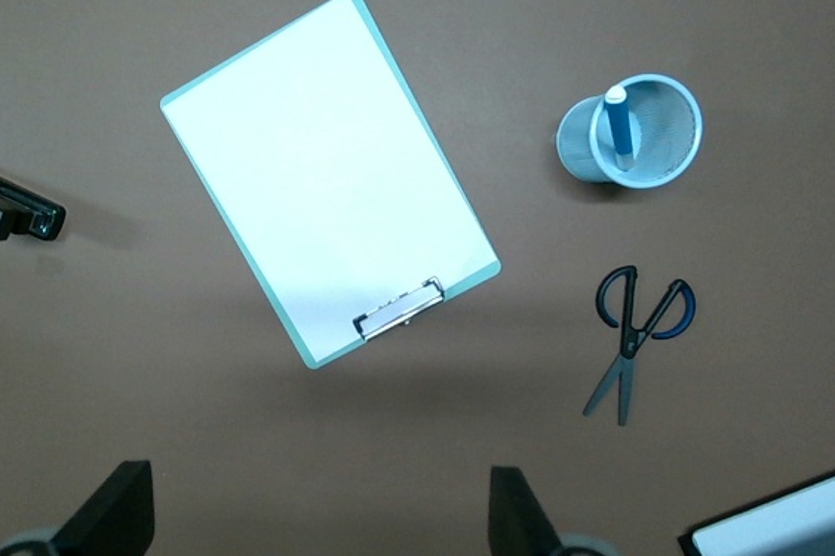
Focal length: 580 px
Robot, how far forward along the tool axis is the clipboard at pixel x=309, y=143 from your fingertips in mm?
418
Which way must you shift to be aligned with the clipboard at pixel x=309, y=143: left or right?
left
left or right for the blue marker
right
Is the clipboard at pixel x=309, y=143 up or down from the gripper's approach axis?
up
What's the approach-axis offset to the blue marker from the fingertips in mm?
291
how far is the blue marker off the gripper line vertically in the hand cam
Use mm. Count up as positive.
159
